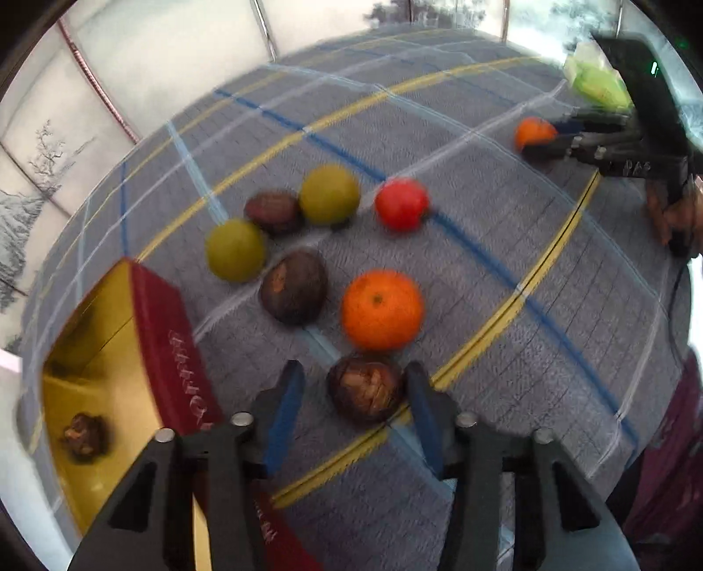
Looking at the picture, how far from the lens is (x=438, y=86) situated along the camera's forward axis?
0.773ft

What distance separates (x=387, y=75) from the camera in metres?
0.258

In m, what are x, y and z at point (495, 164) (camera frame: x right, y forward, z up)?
(0.115, 0.175, 0.106)

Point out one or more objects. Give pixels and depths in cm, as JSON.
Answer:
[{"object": "red fruit", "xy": [402, 204], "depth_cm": 13.9}, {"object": "brown wrinkled fruit", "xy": [365, 391], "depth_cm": 11.0}]

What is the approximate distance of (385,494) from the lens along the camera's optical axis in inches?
4.17

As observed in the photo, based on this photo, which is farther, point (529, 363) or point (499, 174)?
point (499, 174)

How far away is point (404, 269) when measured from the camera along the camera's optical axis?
15.0 cm

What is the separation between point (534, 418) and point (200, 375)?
0.612ft

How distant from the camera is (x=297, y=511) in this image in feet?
0.348

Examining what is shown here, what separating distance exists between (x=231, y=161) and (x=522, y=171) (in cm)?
26.1

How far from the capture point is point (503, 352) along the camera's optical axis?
12.4 cm

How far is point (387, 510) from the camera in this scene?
0.335 feet

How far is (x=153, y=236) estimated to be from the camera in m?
0.197

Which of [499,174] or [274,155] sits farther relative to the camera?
[274,155]

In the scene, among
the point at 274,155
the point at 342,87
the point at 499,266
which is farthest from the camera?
the point at 342,87

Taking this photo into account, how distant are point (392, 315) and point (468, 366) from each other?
2.00 inches

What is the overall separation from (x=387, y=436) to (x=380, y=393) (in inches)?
1.10

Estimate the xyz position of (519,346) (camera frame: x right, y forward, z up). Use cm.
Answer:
(9.0, 12.4, -2.7)
